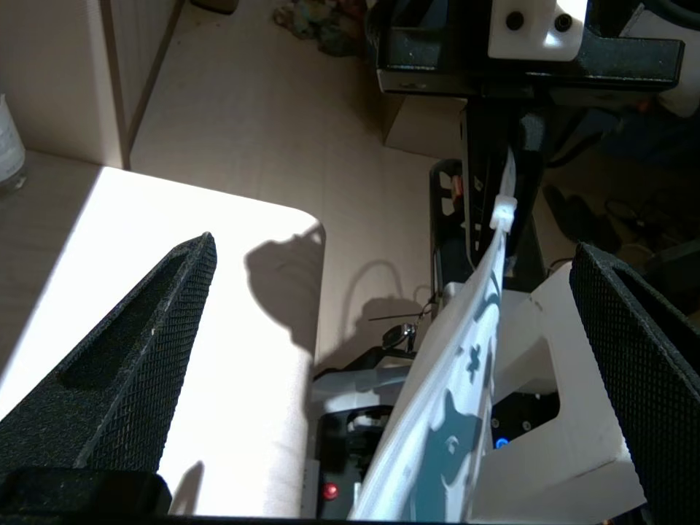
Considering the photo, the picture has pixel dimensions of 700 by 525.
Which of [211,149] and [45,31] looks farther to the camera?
[211,149]

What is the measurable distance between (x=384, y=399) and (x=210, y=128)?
3.608ft

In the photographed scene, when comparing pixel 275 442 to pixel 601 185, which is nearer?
pixel 275 442

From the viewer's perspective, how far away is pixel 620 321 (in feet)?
0.337

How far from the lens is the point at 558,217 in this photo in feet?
5.845

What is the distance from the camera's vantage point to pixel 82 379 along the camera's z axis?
0.080 meters

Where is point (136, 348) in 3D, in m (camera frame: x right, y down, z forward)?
(-0.038, 0.015, 0.084)

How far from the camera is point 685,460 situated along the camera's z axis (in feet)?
0.265

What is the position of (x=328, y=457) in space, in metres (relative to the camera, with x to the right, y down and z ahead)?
(-0.039, 0.354, 0.853)

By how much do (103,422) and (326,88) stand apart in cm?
191.3

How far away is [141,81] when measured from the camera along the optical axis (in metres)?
1.484

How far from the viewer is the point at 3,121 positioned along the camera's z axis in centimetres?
33.9

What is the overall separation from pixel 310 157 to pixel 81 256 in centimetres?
131.5

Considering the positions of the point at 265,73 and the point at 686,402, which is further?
the point at 265,73

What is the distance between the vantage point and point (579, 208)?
6.029 feet

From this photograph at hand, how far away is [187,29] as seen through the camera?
1.792 m

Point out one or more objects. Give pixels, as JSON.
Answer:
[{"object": "bag", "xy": [450, 394]}]

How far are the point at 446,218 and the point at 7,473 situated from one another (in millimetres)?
623
